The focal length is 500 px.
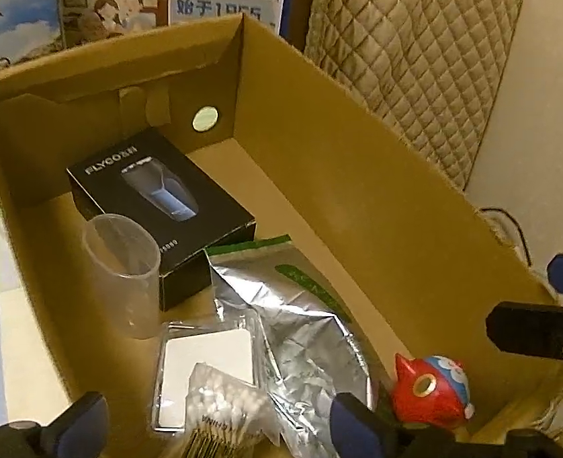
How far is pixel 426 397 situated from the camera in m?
0.25

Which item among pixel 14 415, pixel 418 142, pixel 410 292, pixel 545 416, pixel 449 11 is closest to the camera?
pixel 545 416

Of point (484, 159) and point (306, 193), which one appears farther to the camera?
point (484, 159)

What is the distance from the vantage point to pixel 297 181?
0.40m

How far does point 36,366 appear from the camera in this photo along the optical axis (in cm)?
28.8

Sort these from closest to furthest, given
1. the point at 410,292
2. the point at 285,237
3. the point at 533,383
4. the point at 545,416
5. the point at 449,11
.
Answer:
the point at 545,416 < the point at 533,383 < the point at 410,292 < the point at 285,237 < the point at 449,11

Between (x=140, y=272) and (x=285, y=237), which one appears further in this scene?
(x=285, y=237)

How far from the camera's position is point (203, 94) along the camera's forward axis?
0.40 m

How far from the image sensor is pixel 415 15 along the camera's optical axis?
0.61 meters

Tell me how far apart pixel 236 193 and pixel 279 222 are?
0.05m

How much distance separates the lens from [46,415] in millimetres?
267

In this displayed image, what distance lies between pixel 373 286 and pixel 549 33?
23.51 inches

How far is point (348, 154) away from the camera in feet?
1.07

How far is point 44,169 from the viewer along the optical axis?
0.36m

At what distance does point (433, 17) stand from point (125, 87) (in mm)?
469

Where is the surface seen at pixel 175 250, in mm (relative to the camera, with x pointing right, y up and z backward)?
(-67, -13, -310)

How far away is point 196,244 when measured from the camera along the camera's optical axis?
0.32 metres

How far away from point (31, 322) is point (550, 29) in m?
0.79

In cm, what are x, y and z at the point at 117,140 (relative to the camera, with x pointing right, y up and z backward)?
(-12.7, 7.2, -37.9)

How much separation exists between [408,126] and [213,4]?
41.6 centimetres

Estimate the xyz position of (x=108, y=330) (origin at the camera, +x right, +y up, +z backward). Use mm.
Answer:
(-114, -66, -313)

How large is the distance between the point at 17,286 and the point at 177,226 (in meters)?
0.13

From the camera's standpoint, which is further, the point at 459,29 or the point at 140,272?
the point at 459,29
